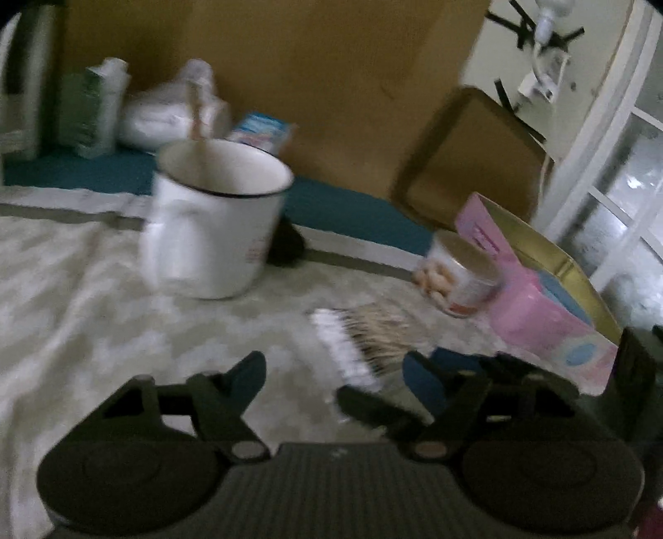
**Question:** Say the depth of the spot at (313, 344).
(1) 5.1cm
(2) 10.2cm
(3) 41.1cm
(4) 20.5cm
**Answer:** 4

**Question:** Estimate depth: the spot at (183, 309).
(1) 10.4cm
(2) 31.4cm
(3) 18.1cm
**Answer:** 3

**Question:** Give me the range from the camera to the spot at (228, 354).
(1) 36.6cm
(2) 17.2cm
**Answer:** 2

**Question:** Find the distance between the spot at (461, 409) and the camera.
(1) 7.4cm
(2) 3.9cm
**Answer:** 1

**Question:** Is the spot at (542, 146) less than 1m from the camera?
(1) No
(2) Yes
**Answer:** 2

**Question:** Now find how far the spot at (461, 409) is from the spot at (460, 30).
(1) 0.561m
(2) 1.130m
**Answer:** 1

